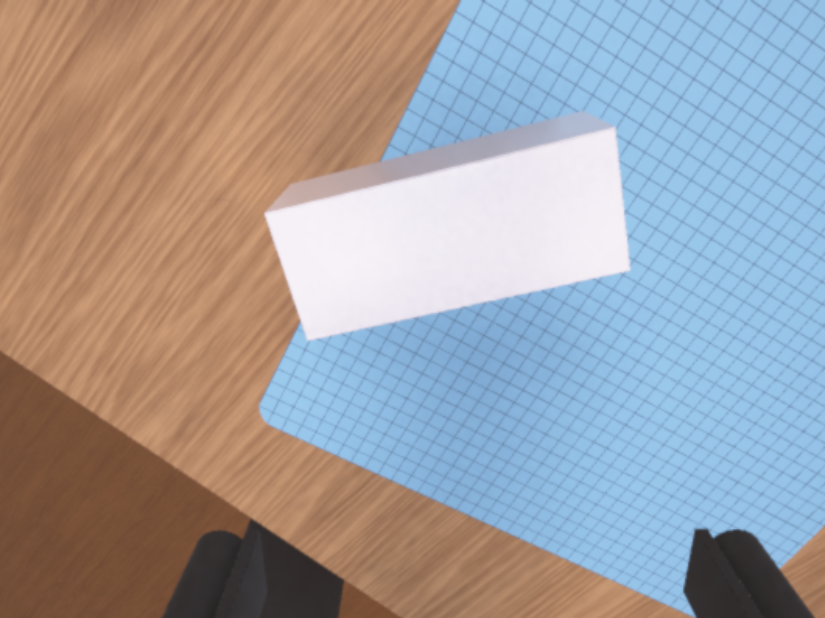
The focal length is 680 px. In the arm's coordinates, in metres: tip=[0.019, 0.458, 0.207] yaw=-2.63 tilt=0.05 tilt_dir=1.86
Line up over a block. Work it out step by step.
Block: pixel (453, 226)
Where the gripper would land: (448, 262)
Gap right in the picture ≈ 0.002 m
Gap up in the picture ≈ 0.014 m
Picture right, in the arm's axes = (cos(yaw), sin(yaw)) = (cos(-2.63), sin(-2.63)) = (-0.872, -0.490)
Picture up, in the arm's axes = (-sin(yaw), cos(yaw)) = (0.490, -0.872)
Move = gap right × picture right + gap up × picture up = 0.002 × (-0.872, -0.490) + 0.014 × (0.490, -0.872) = (0.005, -0.013) m
Goal = tip + move = (0.019, 0.458) + (0.005, -0.013) = (0.024, 0.445) m
Distance to move = √(0.005² + (-0.013)²) = 0.014 m
Lined up before moving (within 0.02 m)? 0.014 < 0.02, so yes
